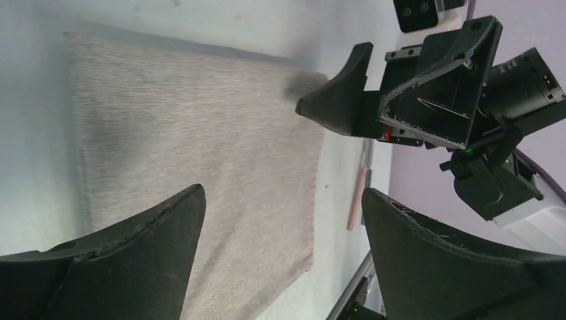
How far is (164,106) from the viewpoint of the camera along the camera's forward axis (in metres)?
0.177

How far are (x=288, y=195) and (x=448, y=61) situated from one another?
195 millimetres

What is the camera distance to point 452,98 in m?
0.217

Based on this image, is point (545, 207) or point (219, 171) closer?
point (219, 171)

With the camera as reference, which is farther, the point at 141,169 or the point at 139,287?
the point at 141,169

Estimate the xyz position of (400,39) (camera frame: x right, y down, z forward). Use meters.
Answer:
(0.244, -0.257, 0.602)

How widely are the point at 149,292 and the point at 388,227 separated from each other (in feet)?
0.285

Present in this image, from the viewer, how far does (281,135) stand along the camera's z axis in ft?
0.940

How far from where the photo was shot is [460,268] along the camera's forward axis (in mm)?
66

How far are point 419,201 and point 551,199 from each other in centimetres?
46.4

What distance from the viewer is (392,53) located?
0.292m

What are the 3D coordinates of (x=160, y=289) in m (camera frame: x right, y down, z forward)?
(-0.043, 0.044, 0.098)

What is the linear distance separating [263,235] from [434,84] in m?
0.201

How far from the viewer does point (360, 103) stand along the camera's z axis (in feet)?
0.989

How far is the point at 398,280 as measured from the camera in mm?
101

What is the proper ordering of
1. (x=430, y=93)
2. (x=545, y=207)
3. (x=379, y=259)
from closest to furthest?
(x=379, y=259), (x=430, y=93), (x=545, y=207)

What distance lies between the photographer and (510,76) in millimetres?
262
